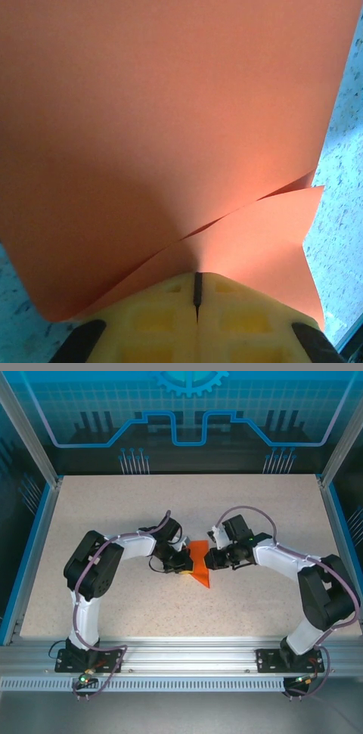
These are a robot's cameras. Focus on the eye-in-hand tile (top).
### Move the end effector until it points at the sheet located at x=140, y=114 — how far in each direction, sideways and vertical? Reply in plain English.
Adjust 1.2 centimetres left and 5.8 centimetres up.

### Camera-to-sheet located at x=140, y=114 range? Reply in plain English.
6.0 centimetres or so.

